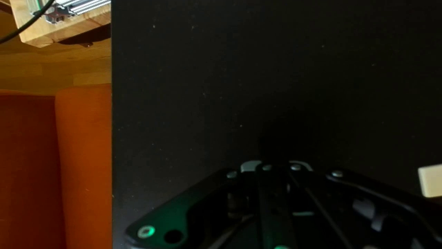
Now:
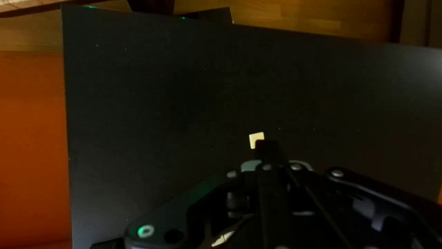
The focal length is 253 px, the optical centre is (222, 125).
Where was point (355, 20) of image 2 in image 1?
out of view
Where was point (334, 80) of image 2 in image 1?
out of view
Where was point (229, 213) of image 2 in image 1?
on the gripper
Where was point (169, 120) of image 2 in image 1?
[259, 140]
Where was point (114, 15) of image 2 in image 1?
out of view
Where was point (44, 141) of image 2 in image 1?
hidden
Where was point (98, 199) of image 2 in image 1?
out of view
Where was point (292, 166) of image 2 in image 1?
on the gripper
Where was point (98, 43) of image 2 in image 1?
[154, 22]
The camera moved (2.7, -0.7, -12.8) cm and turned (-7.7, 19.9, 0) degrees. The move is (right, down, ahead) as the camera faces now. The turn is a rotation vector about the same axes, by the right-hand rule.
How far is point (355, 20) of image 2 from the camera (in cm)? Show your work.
In image 1: out of view, so can't triangulate
Estimated depth ≈ 130.7 cm
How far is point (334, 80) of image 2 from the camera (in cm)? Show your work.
In image 1: out of view, so can't triangulate
Estimated depth ≈ 33.5 cm
